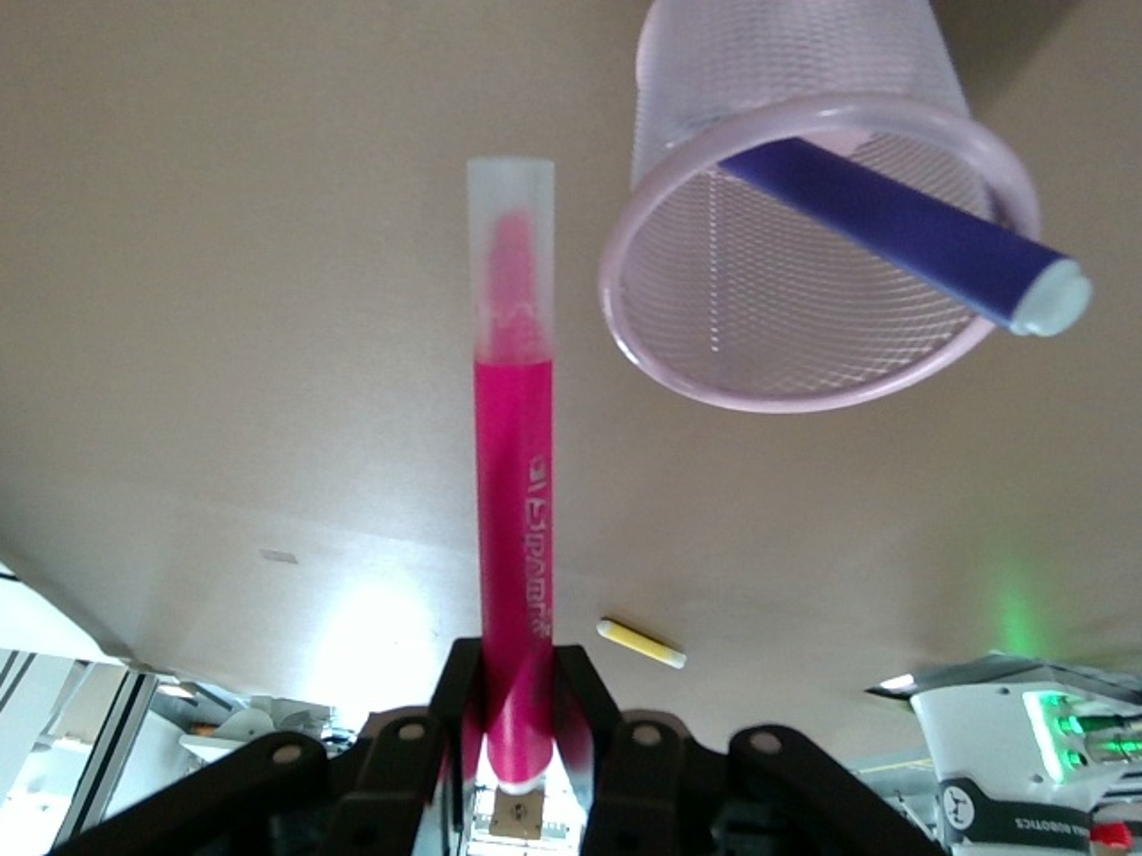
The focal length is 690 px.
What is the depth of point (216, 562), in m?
0.64
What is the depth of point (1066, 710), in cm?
66.4
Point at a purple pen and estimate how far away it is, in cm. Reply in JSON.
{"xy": [893, 214], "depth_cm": 13.1}
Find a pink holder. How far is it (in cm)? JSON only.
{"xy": [627, 314], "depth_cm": 16.1}
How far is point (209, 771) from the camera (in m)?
0.10
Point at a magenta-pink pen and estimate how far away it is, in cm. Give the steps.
Location: (513, 466)
Edge pixels: (477, 475), (552, 475)
Apparent size = 552 - 477 = 75 px
True size: about 1.4 cm
Distance from the camera = focal length * true size / apparent size = 690 * 1.4 / 75 = 12.9 cm
